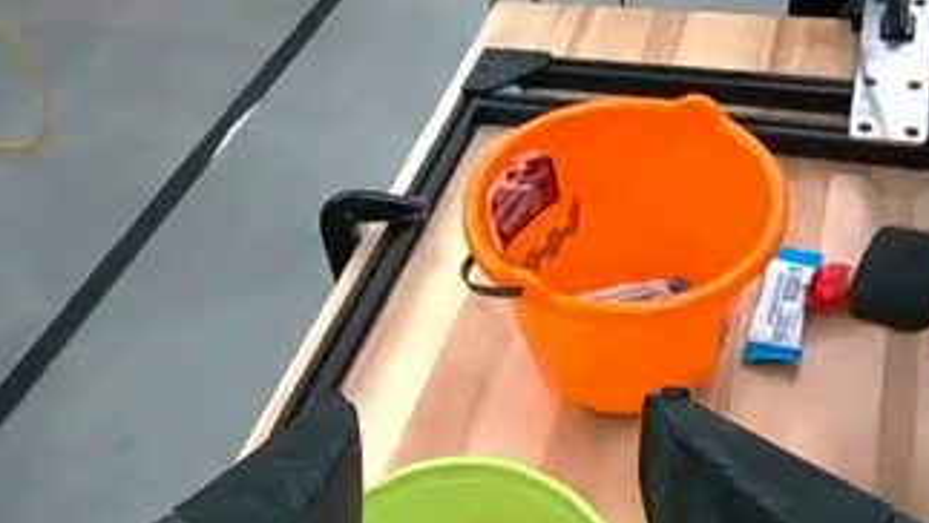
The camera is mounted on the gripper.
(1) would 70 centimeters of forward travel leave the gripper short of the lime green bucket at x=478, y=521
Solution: no
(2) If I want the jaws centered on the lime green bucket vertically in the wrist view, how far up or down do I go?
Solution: down 20.6 centimeters
